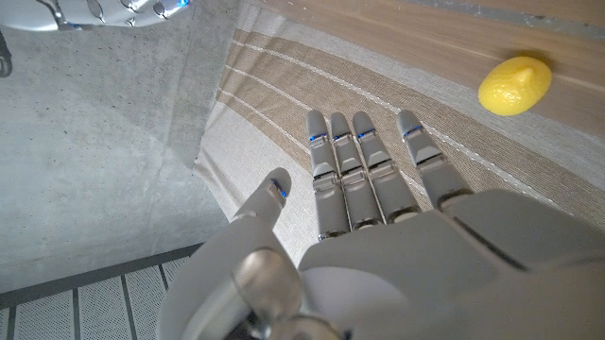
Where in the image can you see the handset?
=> This photo doesn't show any handset.
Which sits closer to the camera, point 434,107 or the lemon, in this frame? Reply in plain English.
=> The lemon is closest.
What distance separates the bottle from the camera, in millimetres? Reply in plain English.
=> This image doesn't seem to have a bottle in it.
